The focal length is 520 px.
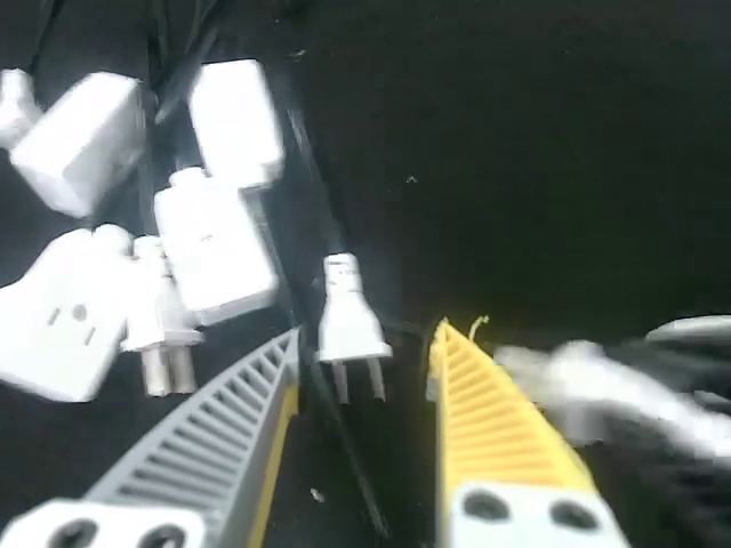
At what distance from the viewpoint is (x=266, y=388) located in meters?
0.110

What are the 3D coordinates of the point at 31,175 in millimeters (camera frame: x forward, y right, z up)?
(179, -110, 31)

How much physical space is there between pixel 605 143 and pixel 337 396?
187 millimetres

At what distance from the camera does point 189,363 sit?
182 millimetres

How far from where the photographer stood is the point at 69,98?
7.44 inches

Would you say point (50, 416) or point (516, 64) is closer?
point (50, 416)

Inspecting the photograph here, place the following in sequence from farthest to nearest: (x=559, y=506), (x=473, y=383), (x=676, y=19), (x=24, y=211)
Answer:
(x=676, y=19)
(x=24, y=211)
(x=473, y=383)
(x=559, y=506)

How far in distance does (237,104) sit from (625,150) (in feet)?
0.627

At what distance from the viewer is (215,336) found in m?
0.192

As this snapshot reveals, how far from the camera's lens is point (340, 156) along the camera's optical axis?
9.32 inches

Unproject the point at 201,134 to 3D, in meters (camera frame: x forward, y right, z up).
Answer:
(0.203, -0.059, 0.052)

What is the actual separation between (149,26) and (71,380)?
0.181m

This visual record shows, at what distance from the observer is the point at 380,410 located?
0.189 metres

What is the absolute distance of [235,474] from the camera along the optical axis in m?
0.086

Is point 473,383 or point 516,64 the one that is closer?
point 473,383

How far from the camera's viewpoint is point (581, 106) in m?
0.272

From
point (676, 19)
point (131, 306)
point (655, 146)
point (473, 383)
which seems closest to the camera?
point (473, 383)

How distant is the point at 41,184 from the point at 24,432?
0.274 ft

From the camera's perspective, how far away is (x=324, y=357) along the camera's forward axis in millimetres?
174

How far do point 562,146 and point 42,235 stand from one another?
0.769 feet

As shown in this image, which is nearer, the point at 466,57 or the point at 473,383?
the point at 473,383

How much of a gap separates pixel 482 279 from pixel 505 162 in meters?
0.065

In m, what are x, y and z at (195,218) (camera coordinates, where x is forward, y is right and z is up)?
(0.187, -0.056, 0.017)
